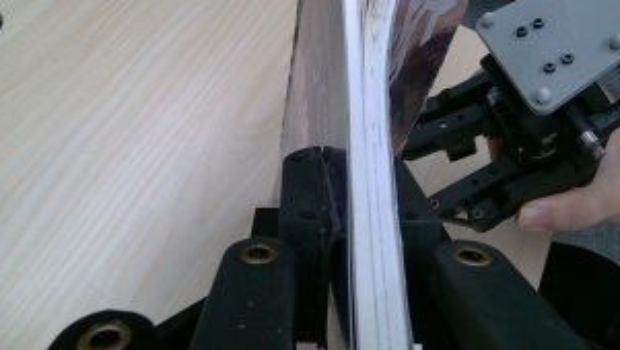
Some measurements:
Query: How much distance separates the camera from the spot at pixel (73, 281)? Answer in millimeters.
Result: I'd estimate 302 millimeters.
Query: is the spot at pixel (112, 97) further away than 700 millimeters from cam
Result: no
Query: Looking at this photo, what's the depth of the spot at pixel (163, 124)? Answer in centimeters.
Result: It's about 36.1 centimeters away.
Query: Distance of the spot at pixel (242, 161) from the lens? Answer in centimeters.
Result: I'd estimate 35.5 centimeters.
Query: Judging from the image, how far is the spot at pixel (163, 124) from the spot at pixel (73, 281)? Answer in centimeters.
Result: 13.5 centimeters
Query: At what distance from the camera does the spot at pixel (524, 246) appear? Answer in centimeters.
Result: Roughly 35.0 centimeters.
